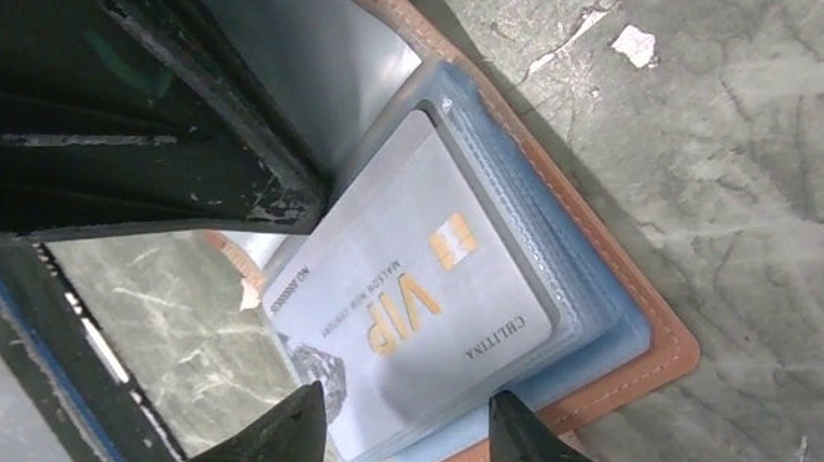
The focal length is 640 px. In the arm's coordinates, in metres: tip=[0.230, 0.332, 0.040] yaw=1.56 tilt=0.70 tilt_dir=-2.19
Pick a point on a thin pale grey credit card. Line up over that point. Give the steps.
Thin pale grey credit card: at (400, 300)
Going straight down, the gripper lands at: (421, 386)
Error right in the image ≈ -0.006 m
Error up in the image ≈ 0.021 m
Image right, in the arm's axes = (cos(yaw), sin(yaw)) = (cos(1.56), sin(1.56)) = (0.011, 1.000)
Image up, in the arm's axes = (-sin(yaw), cos(yaw)) = (-1.000, 0.011)
Move = error right × image right + error up × image up = -0.006 × (0.011, 1.000) + 0.021 × (-1.000, 0.011) = (-0.021, -0.006) m
New position = tip + move = (0.230, 0.332) + (-0.021, -0.006) = (0.209, 0.326) m
Length of the move = √((-0.021)² + (-0.006)²) = 0.022 m
Lined up before the move (within 0.02 m)? 0.022 ≥ 0.02, so no
